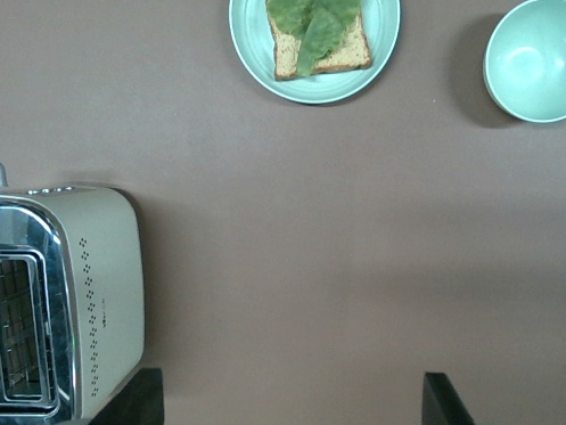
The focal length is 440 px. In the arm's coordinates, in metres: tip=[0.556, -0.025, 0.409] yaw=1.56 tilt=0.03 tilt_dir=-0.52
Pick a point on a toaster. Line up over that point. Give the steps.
Toaster: pixel (50, 255)
Going straight down, the gripper lands at: (318, 240)
Gap right in the image ≈ -0.241 m
Gap up in the image ≈ 0.015 m (measured in the arm's xy plane; from this camera angle, the point appears below the landing spot)
Image right, in the arm's axes = (cos(yaw), sin(yaw)) = (cos(1.56), sin(1.56)) = (0.011, 1.000)
Image up, in the arm's axes = (-sin(yaw), cos(yaw)) = (-1.000, 0.011)
Move = gap right × image right + gap up × image up = -0.241 × (0.011, 1.000) + 0.015 × (-1.000, 0.011) = (-0.018, -0.241) m
Goal = tip + move = (0.556, -0.025) + (-0.018, -0.241) = (0.538, -0.266) m
Distance to move = √((-0.018)² + (-0.241)²) = 0.242 m
Lined up already (within 0.02 m)? 0.242 ≥ 0.02, so no
